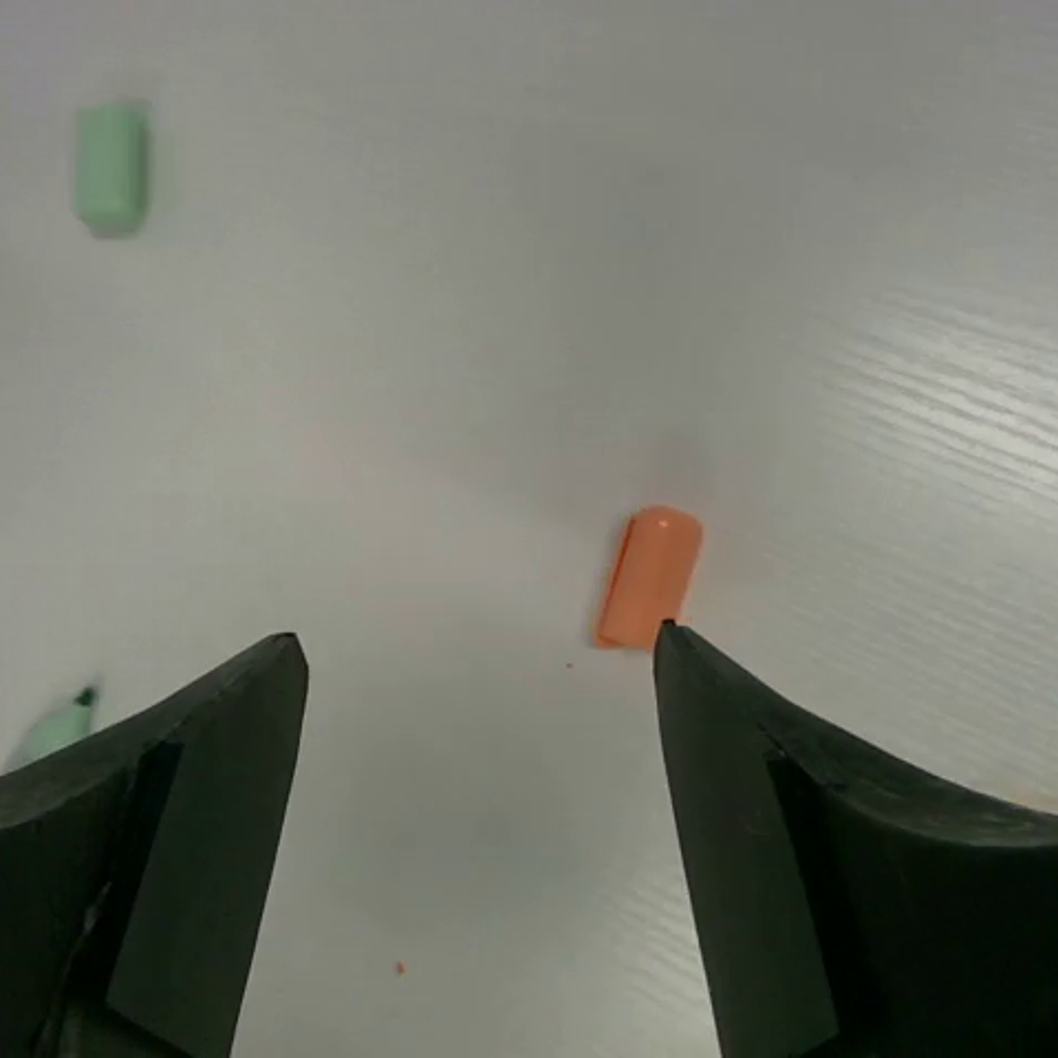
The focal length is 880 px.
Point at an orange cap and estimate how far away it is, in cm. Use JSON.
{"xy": [660, 552], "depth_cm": 24.7}
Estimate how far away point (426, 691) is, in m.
0.28
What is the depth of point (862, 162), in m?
0.25
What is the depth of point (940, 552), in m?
0.24
